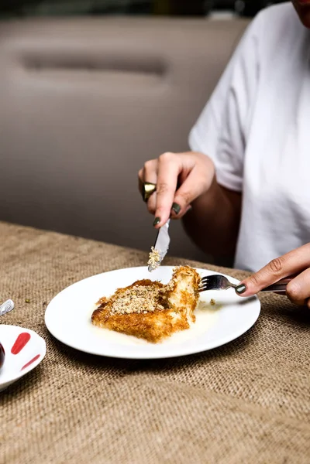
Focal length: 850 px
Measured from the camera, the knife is 96.4 centimetres away.
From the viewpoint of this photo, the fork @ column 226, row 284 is 89.5 centimetres away.
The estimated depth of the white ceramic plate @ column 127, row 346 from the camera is 80.0 centimetres.
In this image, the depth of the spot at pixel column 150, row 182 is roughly 108.8 centimetres.
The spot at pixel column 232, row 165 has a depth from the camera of 128.1 centimetres.
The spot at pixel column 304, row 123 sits 114.0 centimetres from the camera.
